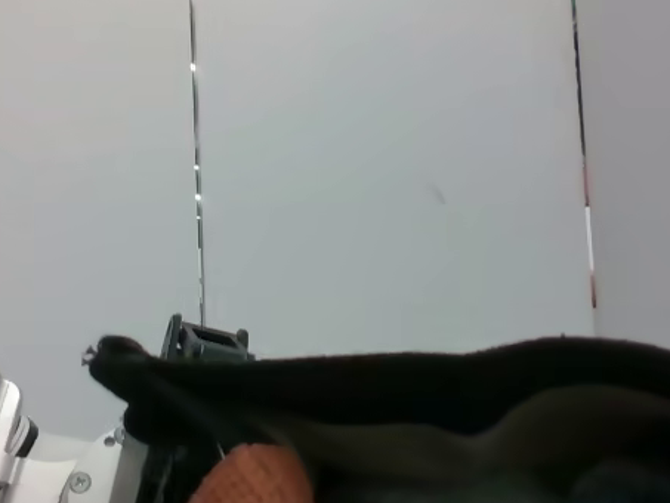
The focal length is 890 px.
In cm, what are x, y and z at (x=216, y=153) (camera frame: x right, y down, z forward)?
(-10.6, -8.8, 80.6)

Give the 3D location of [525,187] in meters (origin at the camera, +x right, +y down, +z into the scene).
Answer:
(0.187, -0.063, 0.881)

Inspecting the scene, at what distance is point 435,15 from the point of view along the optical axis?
87.9cm

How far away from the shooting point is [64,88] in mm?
776

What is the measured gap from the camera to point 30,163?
76.0 centimetres

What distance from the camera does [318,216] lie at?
0.825m

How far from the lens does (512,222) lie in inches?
34.37

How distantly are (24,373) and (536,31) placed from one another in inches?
22.89

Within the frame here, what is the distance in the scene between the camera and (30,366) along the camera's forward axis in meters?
0.739

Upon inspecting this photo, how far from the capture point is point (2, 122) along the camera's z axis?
2.484ft

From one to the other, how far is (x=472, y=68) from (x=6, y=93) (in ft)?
1.412

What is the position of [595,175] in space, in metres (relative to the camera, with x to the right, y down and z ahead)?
(0.254, -0.074, 0.882)

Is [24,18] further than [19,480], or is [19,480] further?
[24,18]

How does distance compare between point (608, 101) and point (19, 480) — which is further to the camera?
point (608, 101)

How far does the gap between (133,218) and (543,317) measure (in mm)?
398

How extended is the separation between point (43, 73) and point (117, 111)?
6.8cm

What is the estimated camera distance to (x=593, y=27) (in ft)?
2.920

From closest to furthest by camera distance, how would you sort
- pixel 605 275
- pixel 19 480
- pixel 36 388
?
pixel 19 480
pixel 36 388
pixel 605 275

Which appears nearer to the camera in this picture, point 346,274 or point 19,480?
point 19,480

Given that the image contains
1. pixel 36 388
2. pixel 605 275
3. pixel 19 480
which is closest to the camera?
pixel 19 480

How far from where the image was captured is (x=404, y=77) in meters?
0.864

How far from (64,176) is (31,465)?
47.4cm

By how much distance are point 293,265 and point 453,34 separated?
27.9 cm
